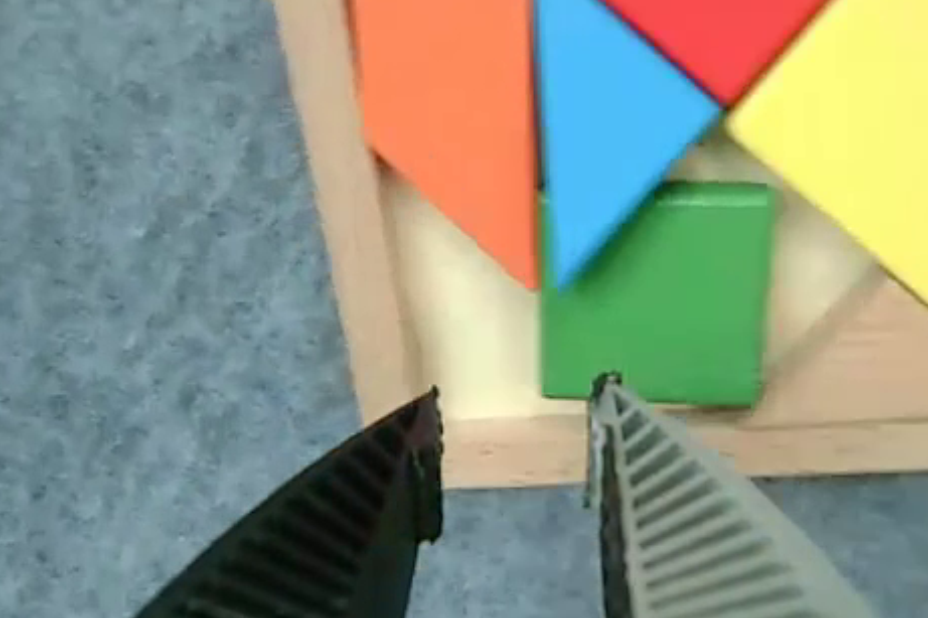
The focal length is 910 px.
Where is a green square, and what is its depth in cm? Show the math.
Pixel: (665, 313)
Edges: (542, 294), (767, 294)
Span in pixels = 767 - 542 = 225 px
Actual span ≈ 3.4 cm
Depth = focal length * actual span / span in pixels = 910 * 3.4 / 225 = 13.8 cm
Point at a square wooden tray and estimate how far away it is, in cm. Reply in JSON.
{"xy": [844, 423], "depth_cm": 14.7}
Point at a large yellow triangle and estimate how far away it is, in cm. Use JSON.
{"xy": [920, 111], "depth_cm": 12.7}
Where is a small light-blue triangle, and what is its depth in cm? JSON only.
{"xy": [621, 115], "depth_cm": 12.8}
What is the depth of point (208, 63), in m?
0.142
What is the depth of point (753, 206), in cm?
13.3
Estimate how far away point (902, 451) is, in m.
0.148
